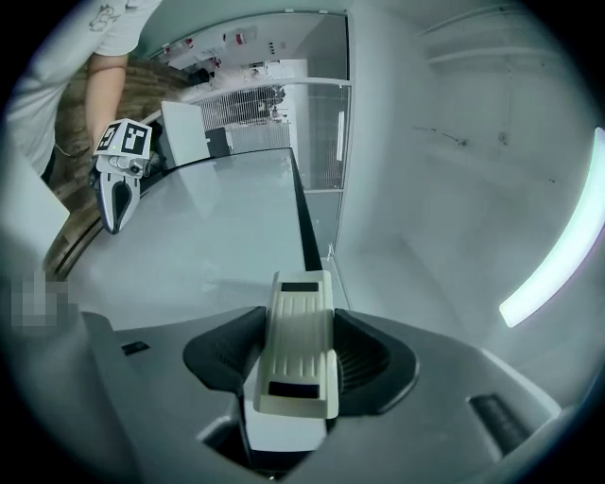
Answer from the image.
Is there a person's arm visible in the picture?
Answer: Yes, at the upper left.
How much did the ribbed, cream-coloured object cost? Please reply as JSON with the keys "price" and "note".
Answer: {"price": null, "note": "The photo can't show what it cost."}
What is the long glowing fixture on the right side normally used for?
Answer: It is normally used to light up a room.
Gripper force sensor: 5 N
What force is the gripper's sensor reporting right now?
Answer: 5 N
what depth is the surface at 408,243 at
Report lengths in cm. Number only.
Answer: 230.8
